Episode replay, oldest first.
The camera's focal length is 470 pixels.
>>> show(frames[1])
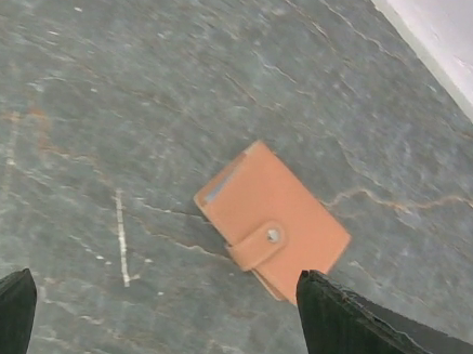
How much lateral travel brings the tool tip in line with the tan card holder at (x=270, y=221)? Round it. Right 7 centimeters
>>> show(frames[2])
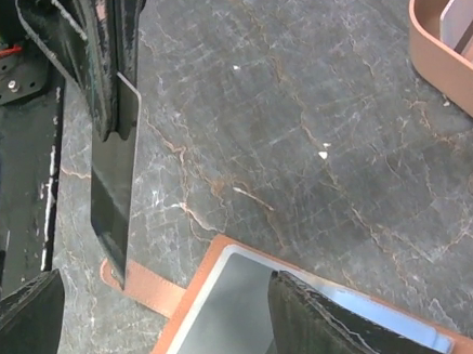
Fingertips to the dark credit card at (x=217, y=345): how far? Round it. Approx. 13 centimeters
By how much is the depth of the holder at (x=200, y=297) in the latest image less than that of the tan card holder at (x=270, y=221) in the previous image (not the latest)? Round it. 5 centimeters
